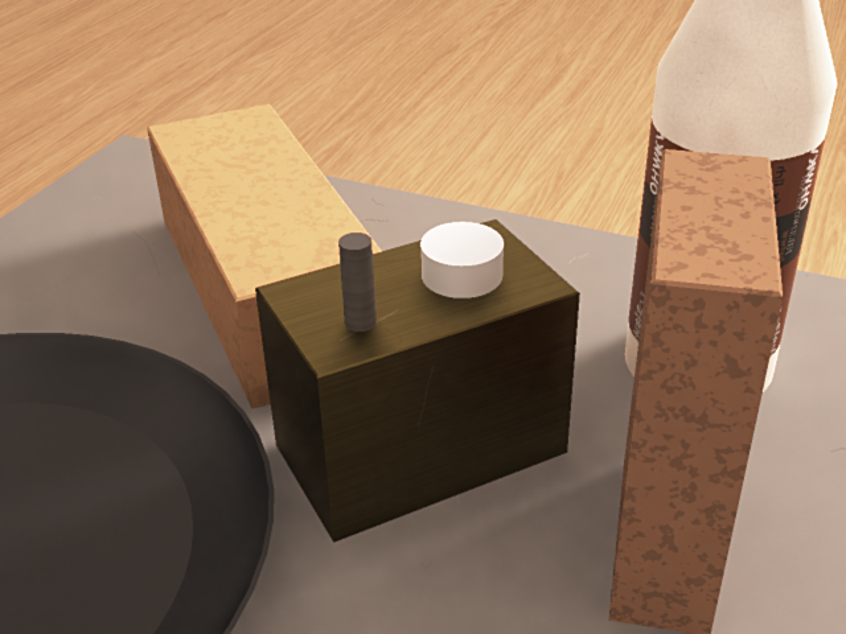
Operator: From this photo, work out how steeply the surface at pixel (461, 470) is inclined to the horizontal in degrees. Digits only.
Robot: 90
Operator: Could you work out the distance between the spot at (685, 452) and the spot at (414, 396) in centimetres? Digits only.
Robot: 7.9
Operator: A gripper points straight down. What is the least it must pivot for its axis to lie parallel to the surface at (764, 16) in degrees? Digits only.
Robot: 22
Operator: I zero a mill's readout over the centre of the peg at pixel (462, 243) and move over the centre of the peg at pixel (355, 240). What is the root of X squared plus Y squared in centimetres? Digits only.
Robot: 3.6
